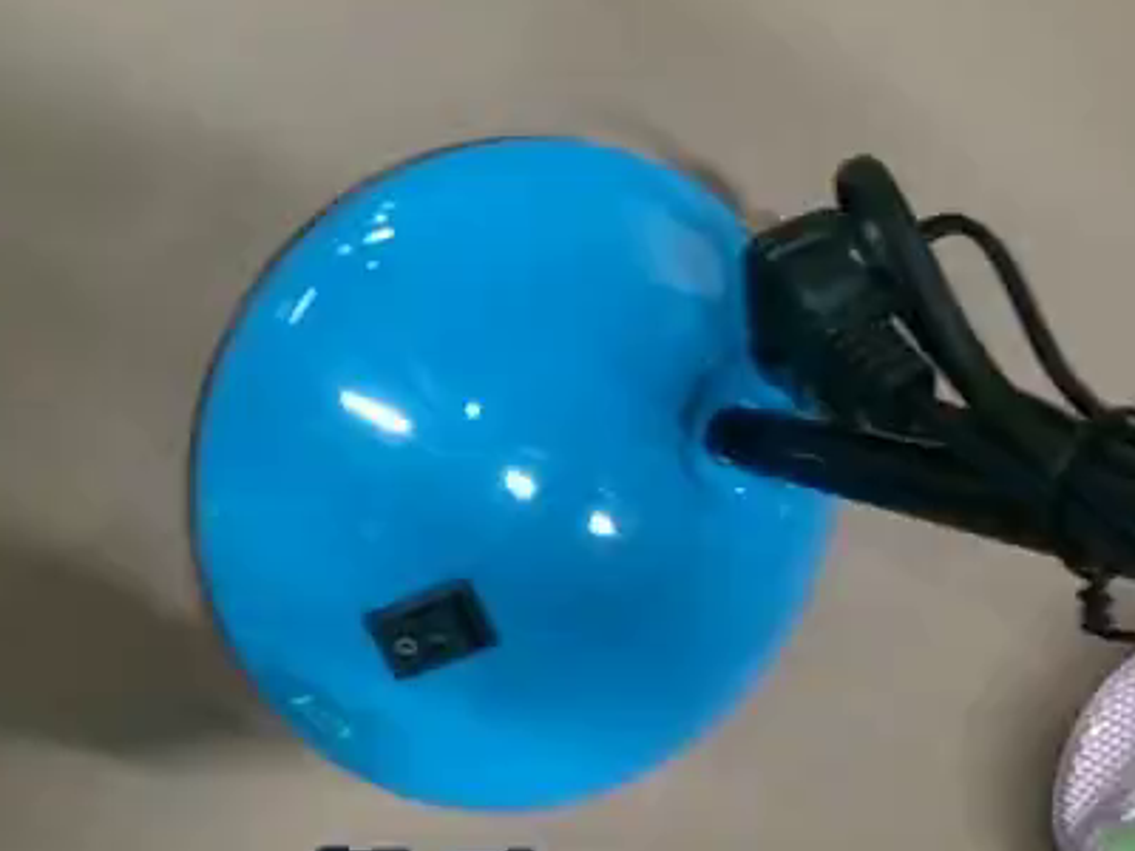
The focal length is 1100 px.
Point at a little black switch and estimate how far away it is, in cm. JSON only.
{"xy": [432, 631], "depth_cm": 19.4}
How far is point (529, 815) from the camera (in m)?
0.25
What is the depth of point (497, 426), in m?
0.22
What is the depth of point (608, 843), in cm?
26.1
